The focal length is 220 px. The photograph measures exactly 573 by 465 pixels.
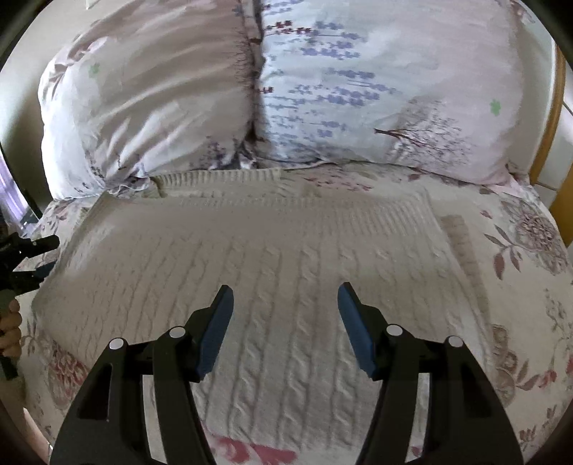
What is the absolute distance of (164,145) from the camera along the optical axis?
0.751 feet

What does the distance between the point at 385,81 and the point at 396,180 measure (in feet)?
0.412

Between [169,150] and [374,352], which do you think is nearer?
[374,352]

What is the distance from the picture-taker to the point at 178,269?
0.611ft

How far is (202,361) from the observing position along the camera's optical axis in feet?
0.215

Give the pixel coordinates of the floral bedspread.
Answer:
(530, 286)

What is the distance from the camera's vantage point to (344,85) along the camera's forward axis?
193mm

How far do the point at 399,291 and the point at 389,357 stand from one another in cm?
10.4

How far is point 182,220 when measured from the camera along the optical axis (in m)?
0.227

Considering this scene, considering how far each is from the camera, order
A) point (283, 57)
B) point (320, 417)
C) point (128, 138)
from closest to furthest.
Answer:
1. point (320, 417)
2. point (283, 57)
3. point (128, 138)

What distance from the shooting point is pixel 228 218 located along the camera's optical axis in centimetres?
22.2

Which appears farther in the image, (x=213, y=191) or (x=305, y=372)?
(x=213, y=191)

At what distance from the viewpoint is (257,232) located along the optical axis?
20.8 cm

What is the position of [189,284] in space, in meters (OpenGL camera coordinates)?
(-0.084, -0.046, -0.176)

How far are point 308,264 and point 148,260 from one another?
0.161 m

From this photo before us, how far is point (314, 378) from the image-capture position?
12.1 centimetres

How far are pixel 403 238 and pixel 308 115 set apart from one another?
0.167m

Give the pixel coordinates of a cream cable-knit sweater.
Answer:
(272, 258)

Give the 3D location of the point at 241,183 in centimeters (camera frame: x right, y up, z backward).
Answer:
(-5.1, 5.6, -24.9)
